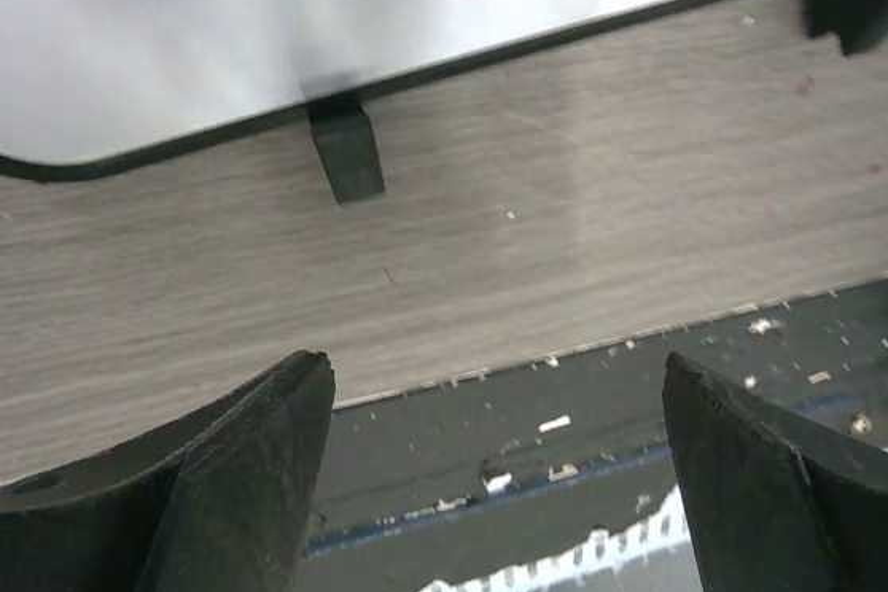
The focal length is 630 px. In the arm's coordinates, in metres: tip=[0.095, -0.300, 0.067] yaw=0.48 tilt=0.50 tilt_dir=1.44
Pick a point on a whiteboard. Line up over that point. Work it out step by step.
Whiteboard: at (241, 8)
Going straight down, the gripper lands at: (442, 273)
Offset right in the image ≈ -0.043 m
Offset up in the image ≈ 0.079 m
Image right, in the arm's axes = (cos(yaw), sin(yaw)) = (cos(0.48), sin(0.48)) = (0.887, 0.462)
Image up, in the arm's axes = (-sin(yaw), cos(yaw)) = (-0.462, 0.887)
Move = offset right × image right + offset up × image up = -0.043 × (0.887, 0.462) + 0.079 × (-0.462, 0.887) = (-0.075, 0.050) m
Goal = tip + move = (0.095, -0.300) + (-0.075, 0.050) = (0.020, -0.250) m
Distance to move = √((-0.075)² + 0.050²) = 0.090 m
Lined up before the move (within 0.02 m)? 0.090 ≥ 0.02, so no
